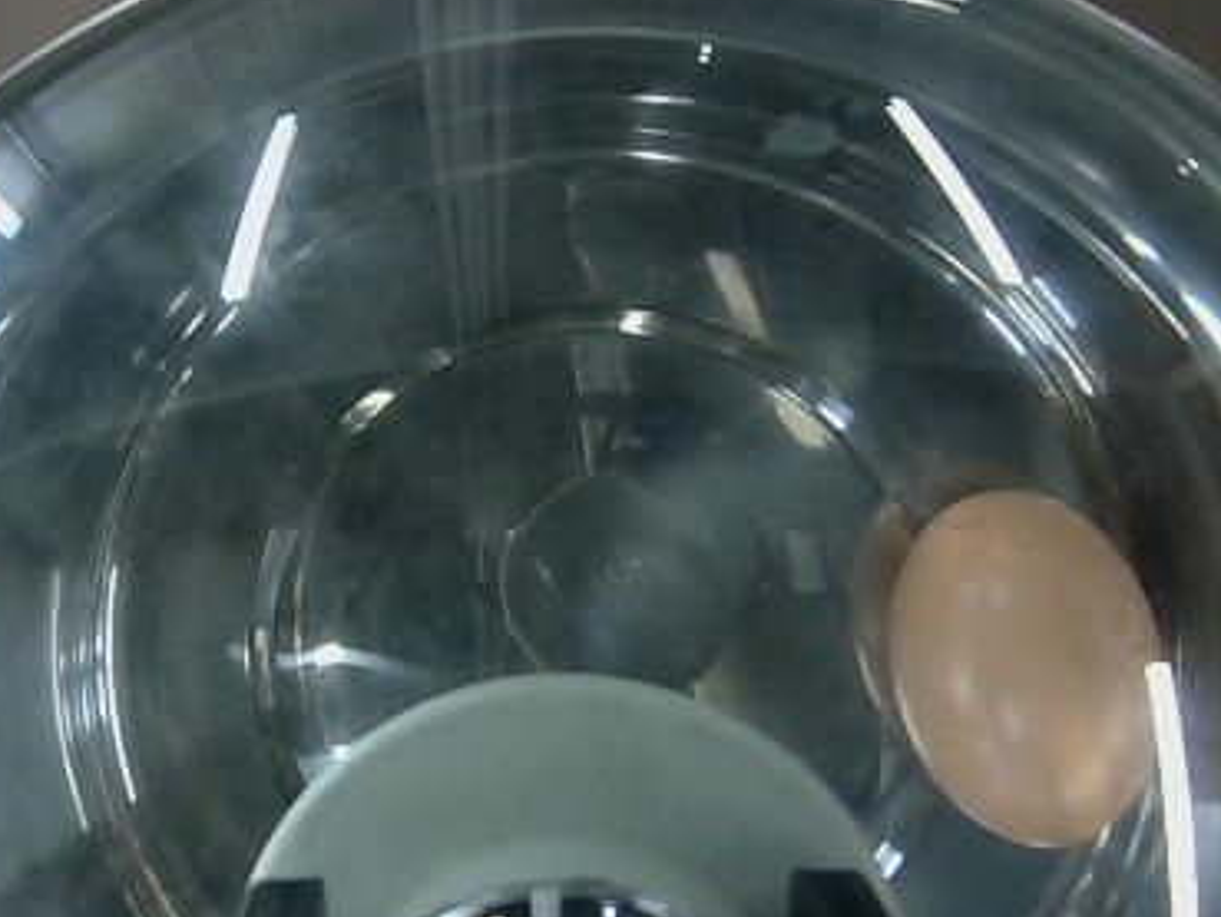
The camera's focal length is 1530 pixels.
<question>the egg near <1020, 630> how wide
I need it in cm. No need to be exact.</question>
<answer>about 4 cm</answer>
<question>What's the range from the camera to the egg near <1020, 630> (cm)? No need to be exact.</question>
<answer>about 24 cm</answer>
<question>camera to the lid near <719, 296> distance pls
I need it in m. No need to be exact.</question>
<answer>about 0.28 m</answer>
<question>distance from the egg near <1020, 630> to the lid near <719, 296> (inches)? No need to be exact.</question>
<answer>about 3 in</answer>
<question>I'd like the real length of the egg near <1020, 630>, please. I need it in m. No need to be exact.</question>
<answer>about 0.06 m</answer>
